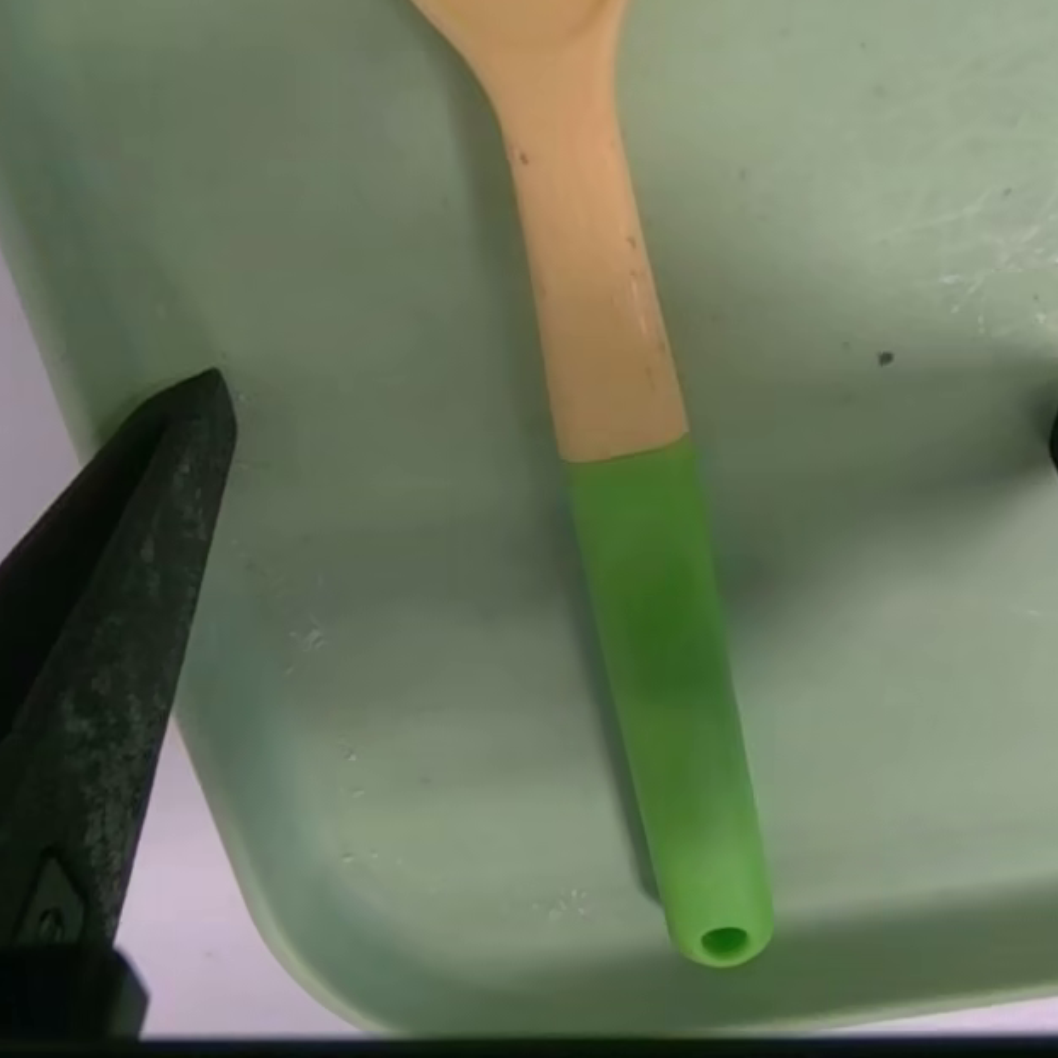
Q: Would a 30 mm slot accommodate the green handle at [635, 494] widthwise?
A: yep
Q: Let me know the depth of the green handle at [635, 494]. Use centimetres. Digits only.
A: 11.7
